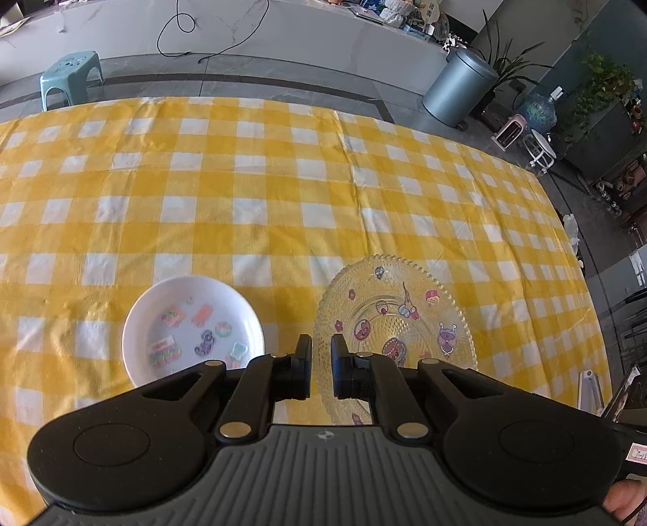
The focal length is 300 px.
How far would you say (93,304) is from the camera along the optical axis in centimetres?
17.4

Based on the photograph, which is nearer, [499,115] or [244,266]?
[244,266]

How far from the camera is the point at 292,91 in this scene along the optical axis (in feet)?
3.393

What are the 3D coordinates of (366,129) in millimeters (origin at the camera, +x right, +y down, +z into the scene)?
(56, -187, 368)

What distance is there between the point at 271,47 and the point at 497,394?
4.671ft

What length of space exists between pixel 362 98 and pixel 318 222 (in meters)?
1.170

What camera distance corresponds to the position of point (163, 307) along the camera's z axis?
7.49 inches

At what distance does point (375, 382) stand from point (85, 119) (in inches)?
15.25

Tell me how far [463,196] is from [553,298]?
0.735 ft

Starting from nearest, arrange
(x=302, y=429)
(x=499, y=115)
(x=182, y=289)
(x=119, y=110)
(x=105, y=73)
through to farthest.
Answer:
(x=302, y=429) → (x=182, y=289) → (x=119, y=110) → (x=105, y=73) → (x=499, y=115)

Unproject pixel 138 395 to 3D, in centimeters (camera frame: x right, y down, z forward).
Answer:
(-5.0, 3.4, 6.6)

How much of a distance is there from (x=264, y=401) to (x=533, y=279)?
1.442 ft

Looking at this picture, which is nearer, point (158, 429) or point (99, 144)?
point (158, 429)

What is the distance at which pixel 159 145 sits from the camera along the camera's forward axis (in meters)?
0.252

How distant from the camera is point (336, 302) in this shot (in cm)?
18.0

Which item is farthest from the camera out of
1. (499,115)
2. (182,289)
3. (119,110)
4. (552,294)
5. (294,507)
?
(499,115)

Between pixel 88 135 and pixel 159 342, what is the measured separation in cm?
24.5

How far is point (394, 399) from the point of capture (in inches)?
2.87

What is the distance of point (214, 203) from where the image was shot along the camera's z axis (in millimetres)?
246

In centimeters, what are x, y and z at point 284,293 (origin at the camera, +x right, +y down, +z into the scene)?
(-3.1, 1.8, 23.3)

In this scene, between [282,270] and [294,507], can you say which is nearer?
[294,507]

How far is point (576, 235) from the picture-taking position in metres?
0.824

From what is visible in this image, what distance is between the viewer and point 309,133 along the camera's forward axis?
12.83 inches
